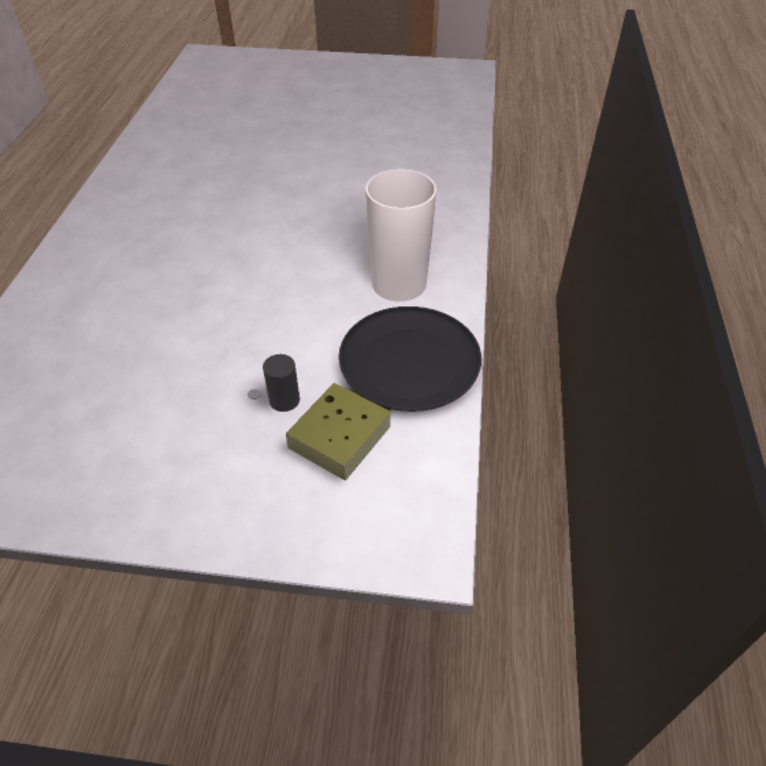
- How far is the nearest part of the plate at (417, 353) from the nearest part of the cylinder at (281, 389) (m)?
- about 0.072 m
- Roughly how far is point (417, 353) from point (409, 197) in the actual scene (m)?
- about 0.269 m
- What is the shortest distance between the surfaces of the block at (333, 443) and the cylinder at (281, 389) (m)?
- about 0.038 m
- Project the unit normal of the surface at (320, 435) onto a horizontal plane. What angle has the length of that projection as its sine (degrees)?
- about 0 deg
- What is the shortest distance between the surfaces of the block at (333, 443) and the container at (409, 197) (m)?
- about 0.238 m
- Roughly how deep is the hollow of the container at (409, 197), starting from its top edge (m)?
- about 0.190 m
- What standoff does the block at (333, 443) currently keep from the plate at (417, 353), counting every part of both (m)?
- about 0.012 m
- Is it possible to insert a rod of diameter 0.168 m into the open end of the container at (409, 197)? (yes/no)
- no
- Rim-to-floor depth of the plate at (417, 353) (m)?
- about 0.019 m
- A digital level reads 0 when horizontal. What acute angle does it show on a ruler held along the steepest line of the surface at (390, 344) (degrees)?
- about 0 deg
